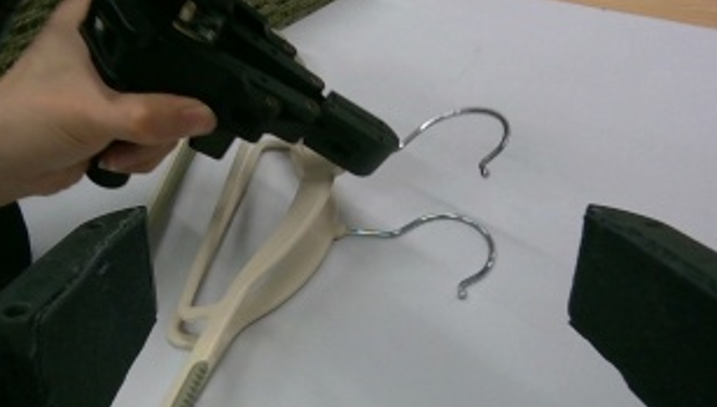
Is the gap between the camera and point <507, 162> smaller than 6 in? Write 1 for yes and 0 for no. 0
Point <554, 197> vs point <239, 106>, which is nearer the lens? In the depth comparison of point <554, 197> and point <239, 106>, the closer one is point <239, 106>.
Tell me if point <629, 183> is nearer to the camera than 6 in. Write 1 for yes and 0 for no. 0
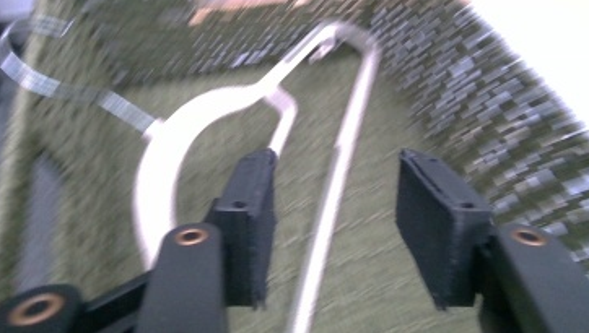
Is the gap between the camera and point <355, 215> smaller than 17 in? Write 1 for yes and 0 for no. 1
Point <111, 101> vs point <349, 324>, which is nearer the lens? In the depth comparison of point <111, 101> and point <349, 324>, the closer one is point <349, 324>.
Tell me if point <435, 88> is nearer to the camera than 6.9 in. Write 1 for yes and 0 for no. 0
